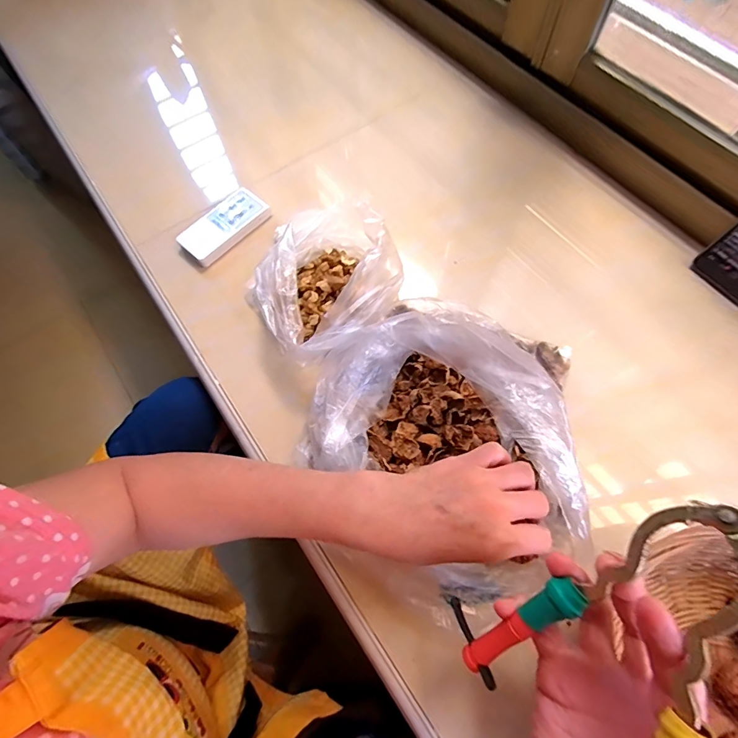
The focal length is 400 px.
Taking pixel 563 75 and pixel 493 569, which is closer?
pixel 493 569

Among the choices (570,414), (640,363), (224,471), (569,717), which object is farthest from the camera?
(640,363)

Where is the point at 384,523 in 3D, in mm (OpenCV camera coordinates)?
(10, 101, 262)

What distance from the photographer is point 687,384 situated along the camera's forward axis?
1.303 ft

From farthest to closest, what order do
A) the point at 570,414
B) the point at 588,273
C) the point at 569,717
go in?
the point at 588,273 > the point at 570,414 > the point at 569,717

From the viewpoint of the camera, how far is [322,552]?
352mm

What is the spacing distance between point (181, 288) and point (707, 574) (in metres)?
0.56

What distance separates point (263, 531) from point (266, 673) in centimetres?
34.7

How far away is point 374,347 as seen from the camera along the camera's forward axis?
1.124ft

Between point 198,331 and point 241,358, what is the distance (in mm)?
57

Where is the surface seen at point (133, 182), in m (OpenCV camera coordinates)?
(-0.890, -0.704, 1.518)

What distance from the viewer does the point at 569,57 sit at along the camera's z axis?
1.537 feet

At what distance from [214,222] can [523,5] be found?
0.45 metres

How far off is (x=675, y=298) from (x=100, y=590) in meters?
0.67

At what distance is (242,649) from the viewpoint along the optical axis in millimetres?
456

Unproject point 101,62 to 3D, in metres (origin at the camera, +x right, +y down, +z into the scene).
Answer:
(-0.618, -0.707, 0.927)

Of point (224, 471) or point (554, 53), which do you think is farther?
point (554, 53)

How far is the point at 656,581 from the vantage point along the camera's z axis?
32.5 cm

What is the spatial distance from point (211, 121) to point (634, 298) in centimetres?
198.8

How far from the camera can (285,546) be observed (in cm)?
79.1

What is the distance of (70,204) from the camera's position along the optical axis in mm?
1147

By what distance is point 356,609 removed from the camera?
1.099ft

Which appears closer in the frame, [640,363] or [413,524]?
[413,524]
